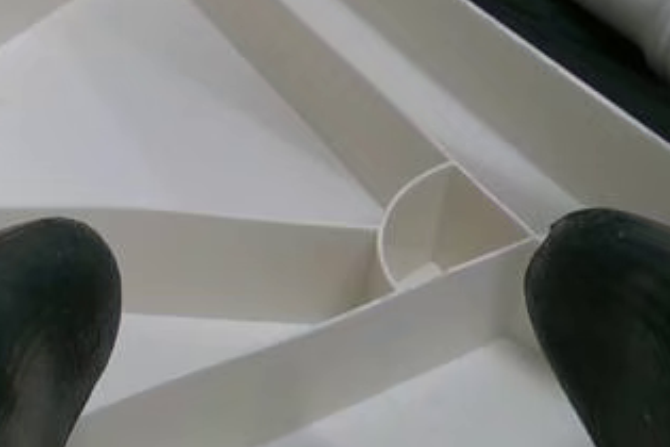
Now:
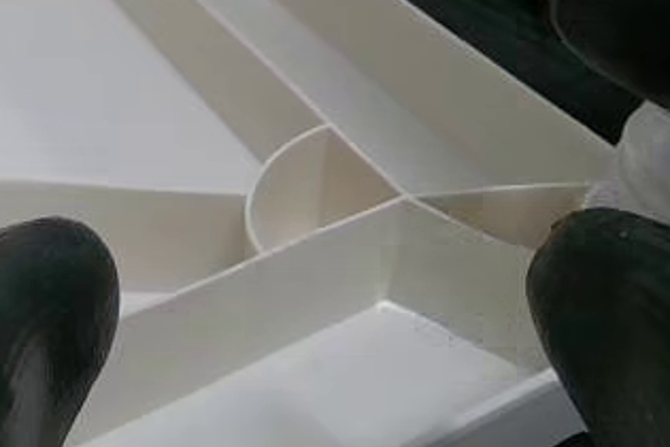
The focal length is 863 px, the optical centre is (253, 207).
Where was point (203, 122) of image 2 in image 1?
[312, 151]
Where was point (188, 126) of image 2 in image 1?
[297, 155]
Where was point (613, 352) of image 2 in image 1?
on the gripper
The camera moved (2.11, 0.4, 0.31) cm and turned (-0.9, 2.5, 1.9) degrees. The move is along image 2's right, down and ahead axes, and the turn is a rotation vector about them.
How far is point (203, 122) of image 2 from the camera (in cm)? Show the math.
Same point in image 1: (312, 151)
Lens distortion: small
Corrected for the turn = (312, 151) rotated by (0.9, -2.5, -1.9) degrees = (272, 136)
Parallax in x = 272 - 203 = 69 px
Pixels from centre = 272 - 253 = 19 px
Depth = (focal length * move right - pixels from centre * move ahead) / parallax = (863 * 2.11 - 19 * 0.31) / 69 = (1820.93 - 5.89) / 69 = 1815.04 / 69 = 26.3 cm
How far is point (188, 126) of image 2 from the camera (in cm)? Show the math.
Same point in image 1: (297, 155)
Lens distortion: small
Corrected for the turn = (297, 155) rotated by (0.9, -2.5, -1.9) degrees = (257, 141)
Parallax in x = 257 - 188 = 69 px
Pixels from centre = 257 - 253 = 4 px
Depth = (focal length * move right - pixels from centre * move ahead) / parallax = (863 * 2.11 - 4 * 0.31) / 69 = (1820.93 - 1.24) / 69 = 1819.69 / 69 = 26.4 cm
